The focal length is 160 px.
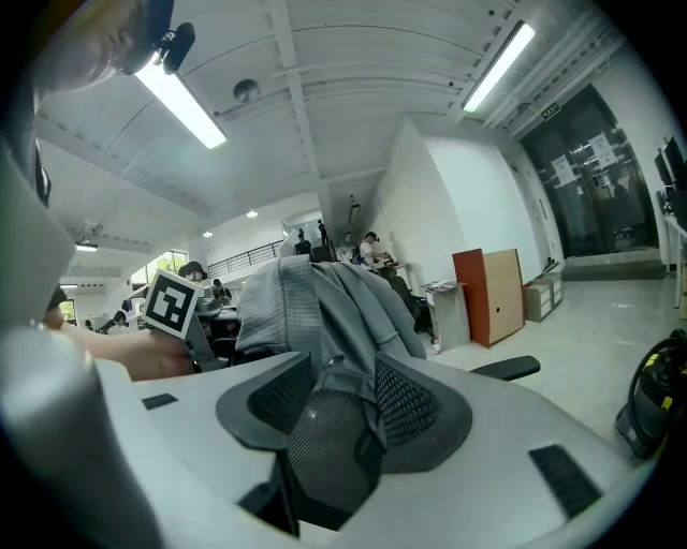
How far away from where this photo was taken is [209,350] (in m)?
0.155

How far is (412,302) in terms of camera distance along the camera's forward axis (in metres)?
1.861

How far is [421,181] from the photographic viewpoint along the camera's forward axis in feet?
6.119

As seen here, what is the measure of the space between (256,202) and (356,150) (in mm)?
1887

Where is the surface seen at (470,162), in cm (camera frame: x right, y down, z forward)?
(166.7, -143.5, 149.0)

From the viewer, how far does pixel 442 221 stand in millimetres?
1727

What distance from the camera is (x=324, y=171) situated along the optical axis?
2525 millimetres

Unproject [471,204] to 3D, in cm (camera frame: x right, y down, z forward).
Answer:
(149.4, -80.0, 146.1)

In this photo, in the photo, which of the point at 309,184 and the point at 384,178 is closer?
the point at 309,184

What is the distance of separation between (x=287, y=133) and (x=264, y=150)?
15.42 inches

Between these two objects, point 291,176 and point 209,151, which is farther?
point 291,176

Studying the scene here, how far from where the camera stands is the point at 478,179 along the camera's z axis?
1.477 m

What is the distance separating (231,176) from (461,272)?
3.316 meters

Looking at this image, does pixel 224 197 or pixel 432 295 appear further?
pixel 224 197

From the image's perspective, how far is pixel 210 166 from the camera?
5.163 feet

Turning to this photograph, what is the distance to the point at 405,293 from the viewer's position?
1.832m

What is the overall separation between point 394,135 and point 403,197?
1.010 metres
